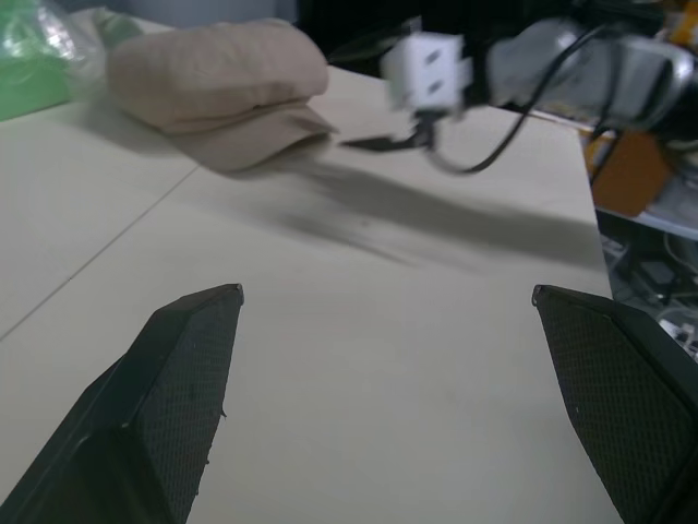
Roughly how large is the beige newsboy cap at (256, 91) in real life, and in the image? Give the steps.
Actual span ≈ 21.5 cm
Edge pixels: (126, 112), (328, 81)
Apparent span = √((328 - 126)² + (112 - 81)²) = 204 px
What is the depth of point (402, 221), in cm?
39.5
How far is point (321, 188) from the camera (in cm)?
42.0
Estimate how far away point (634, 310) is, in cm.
7.7
